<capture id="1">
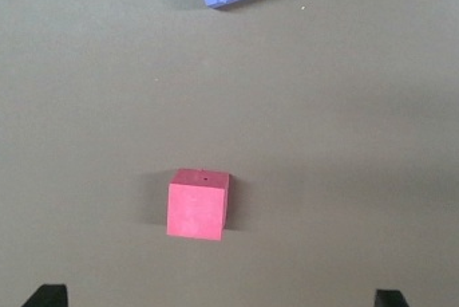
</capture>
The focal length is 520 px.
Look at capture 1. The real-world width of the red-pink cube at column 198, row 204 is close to 64 millimetres.
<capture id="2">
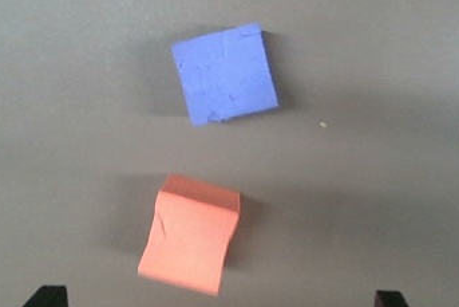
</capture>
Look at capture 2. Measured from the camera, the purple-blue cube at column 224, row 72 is 353 millimetres away.
